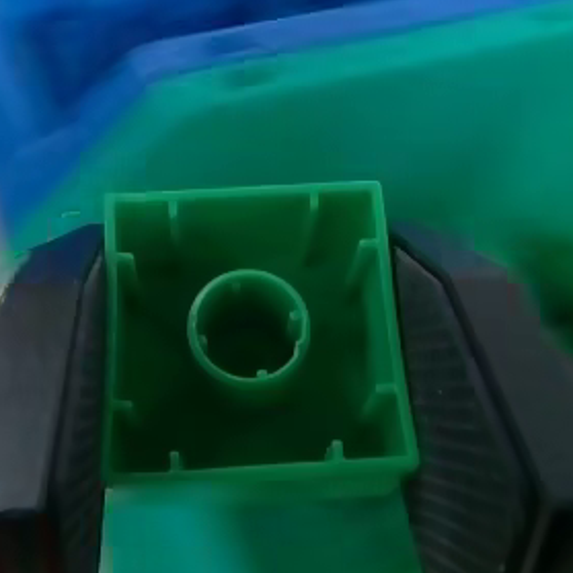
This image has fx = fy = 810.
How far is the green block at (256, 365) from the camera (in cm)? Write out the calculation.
Physical size ~ 3.2 cm
Edges: (250, 188), (261, 494)
Size in the image = sqrt((261 - 250)**2 + (494 - 188)**2) = 306 px
Distance = focal length * physical size / size in the image = 810 * 3.2 / 306 = 8.5 cm
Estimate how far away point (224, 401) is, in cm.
8.6
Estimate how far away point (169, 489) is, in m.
0.08
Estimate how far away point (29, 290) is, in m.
0.08
